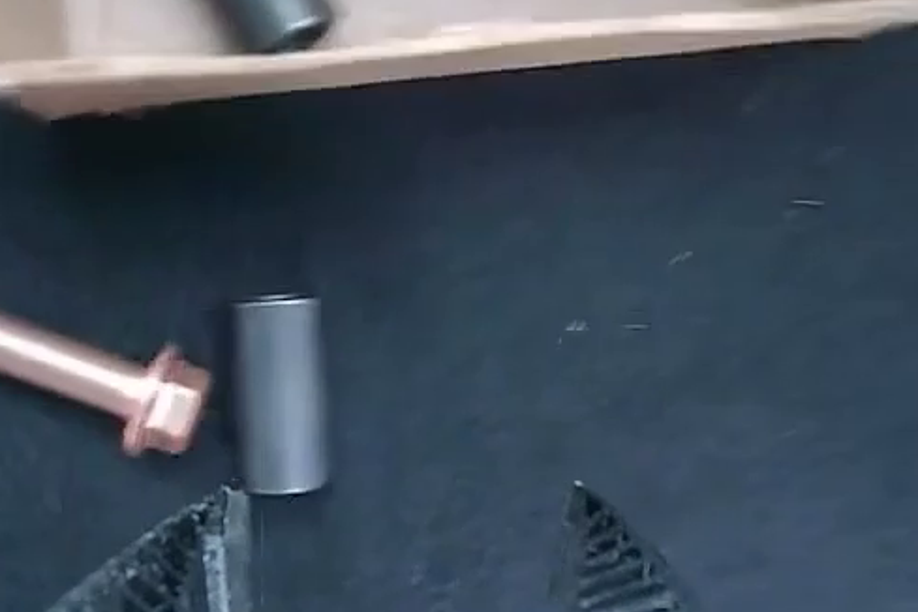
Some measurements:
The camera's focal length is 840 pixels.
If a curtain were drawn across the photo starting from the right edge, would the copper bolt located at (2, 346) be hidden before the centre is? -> No.
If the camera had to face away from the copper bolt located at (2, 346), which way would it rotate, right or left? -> Right.
